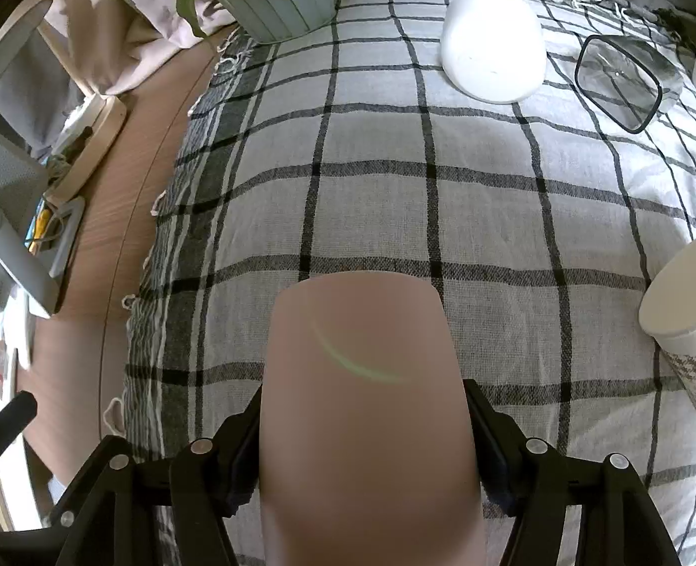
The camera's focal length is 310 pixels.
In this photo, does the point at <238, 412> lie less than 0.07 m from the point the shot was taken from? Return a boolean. false
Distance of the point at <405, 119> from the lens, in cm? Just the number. 16.2
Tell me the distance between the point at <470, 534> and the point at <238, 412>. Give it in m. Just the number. 0.117
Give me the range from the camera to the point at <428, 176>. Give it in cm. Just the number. 14.7
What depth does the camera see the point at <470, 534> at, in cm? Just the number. 5.7
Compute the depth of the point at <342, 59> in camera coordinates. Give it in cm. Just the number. 20.0
